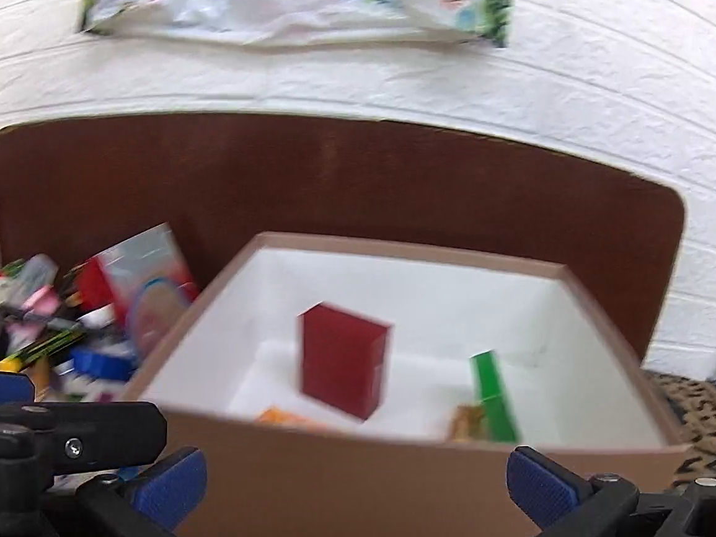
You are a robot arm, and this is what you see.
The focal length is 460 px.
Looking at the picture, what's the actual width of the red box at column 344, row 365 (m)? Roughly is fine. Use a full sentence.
Edge to edge, the red box at column 344, row 365 spans 0.07 m.

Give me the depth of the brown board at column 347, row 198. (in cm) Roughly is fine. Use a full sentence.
The camera is separated from the brown board at column 347, row 198 by 45 cm.

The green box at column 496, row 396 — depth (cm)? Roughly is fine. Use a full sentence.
The distance between the lens and the green box at column 496, row 396 is 34 cm.

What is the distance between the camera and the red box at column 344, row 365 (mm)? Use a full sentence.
From the viewpoint of this photo, the red box at column 344, row 365 is 373 mm away.

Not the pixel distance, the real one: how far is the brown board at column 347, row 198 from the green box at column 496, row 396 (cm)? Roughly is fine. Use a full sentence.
The straight-line distance between the brown board at column 347, row 198 and the green box at column 496, row 396 is 25 cm.

